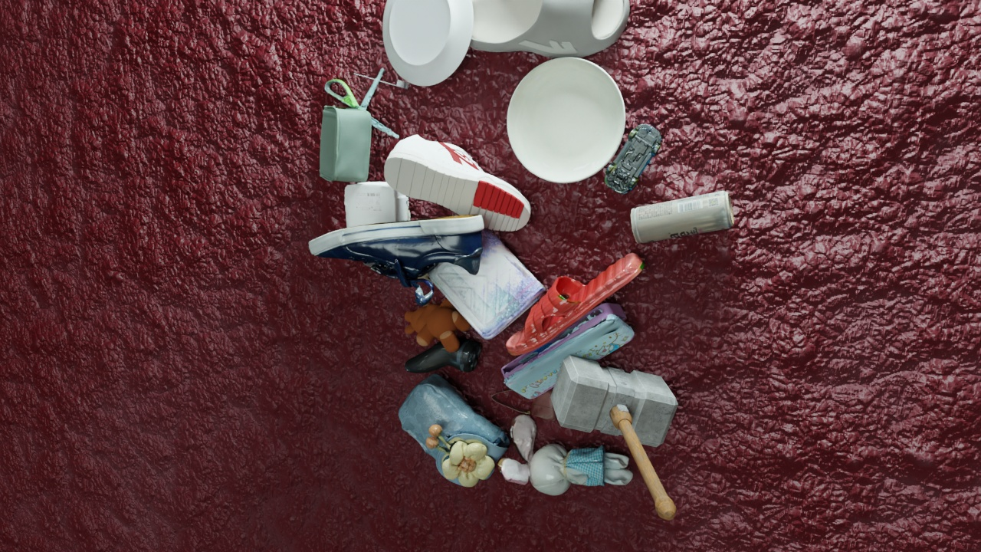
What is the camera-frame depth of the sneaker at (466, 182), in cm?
111.1
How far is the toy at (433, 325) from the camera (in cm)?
117.7
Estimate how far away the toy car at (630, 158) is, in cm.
102.7
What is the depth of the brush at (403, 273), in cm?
122.4
